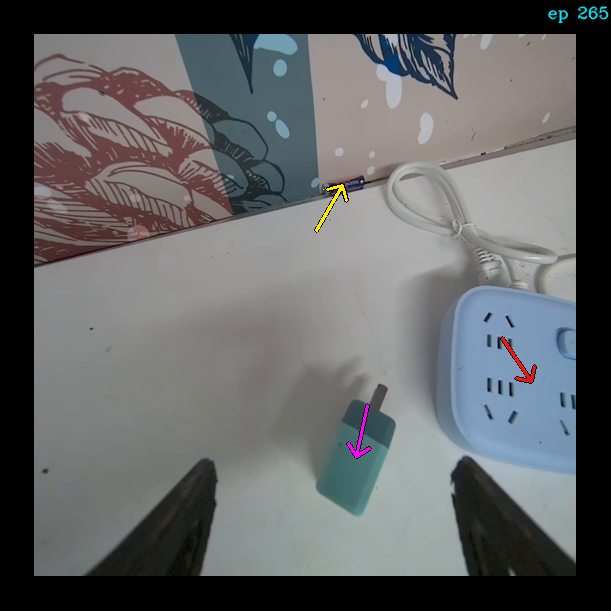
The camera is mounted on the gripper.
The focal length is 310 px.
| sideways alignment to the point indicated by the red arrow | 0.12 metres to the right |
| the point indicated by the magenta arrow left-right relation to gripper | right |
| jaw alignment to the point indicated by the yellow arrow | 0.01 metres to the right, then 0.04 metres up |
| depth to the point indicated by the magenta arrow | 0.15 metres |
